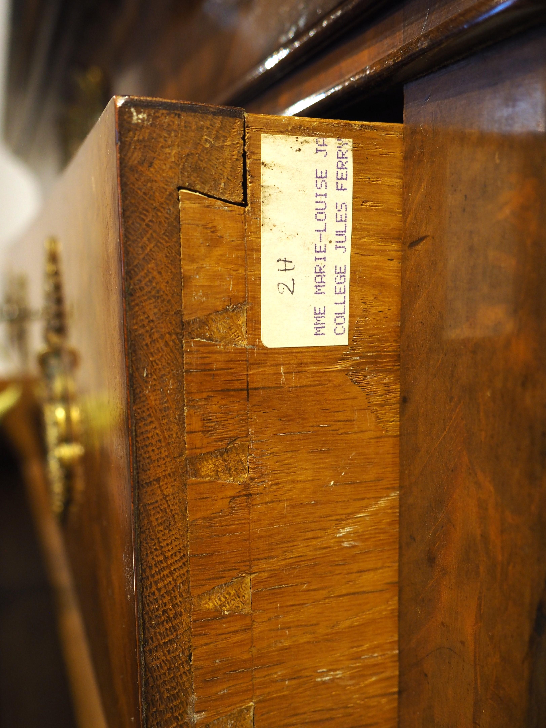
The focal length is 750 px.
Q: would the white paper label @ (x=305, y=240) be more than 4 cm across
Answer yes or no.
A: no
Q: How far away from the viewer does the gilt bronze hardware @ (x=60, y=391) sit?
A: 33.4 cm from the camera.
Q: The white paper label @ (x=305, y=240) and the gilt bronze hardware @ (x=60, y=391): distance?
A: 18.4 cm
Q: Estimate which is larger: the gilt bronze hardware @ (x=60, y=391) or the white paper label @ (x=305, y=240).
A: my pick is the gilt bronze hardware
